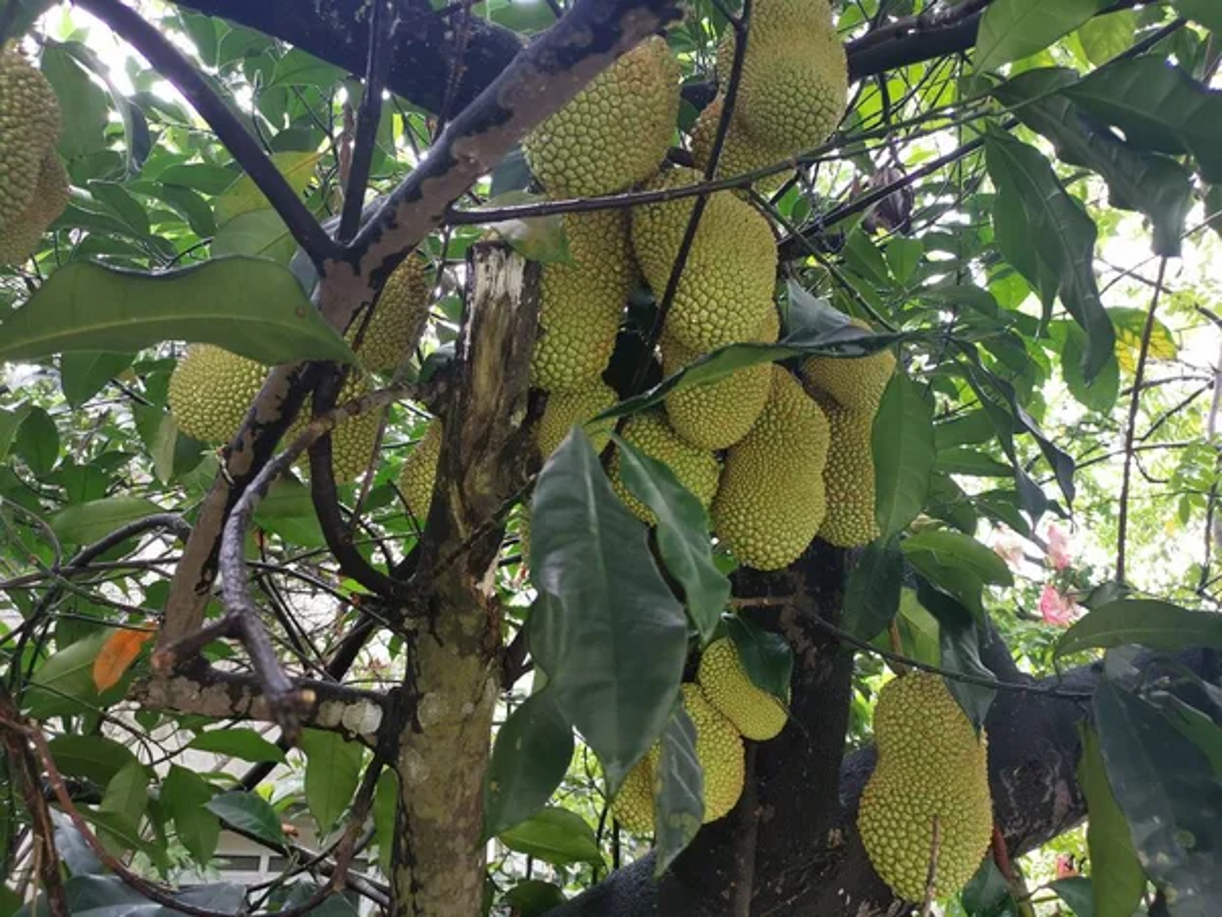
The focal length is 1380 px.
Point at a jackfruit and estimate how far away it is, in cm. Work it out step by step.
Location: (925, 789)
Edges: (921, 673), (923, 897)
Apparent span = sqrt((923 - 921)**2 + (897 - 673)**2) = 224 px
Physical span ~ 28.7 cm
Distance = focal length * physical span / apparent span = 1380 * 28.7 / 224 = 176.8 cm
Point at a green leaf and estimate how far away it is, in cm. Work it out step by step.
Location: (601, 612)
Edges: (573, 428), (630, 767)
Apparent span = sqrt((630 - 573)**2 + (767 - 428)**2) = 344 px
Physical span ~ 26.5 cm
Distance = focal length * physical span / apparent span = 1380 * 26.5 / 344 = 106.3 cm
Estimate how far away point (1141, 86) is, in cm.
131.6
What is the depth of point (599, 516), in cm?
110.8
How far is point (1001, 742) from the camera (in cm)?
195.0
